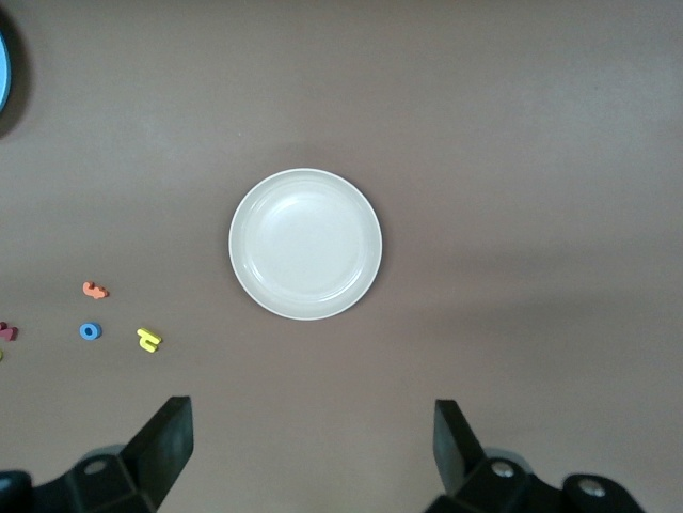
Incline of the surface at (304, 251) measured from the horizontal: 1°
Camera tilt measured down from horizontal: 80°
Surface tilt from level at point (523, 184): 0°
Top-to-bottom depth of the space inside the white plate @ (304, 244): 0.020 m
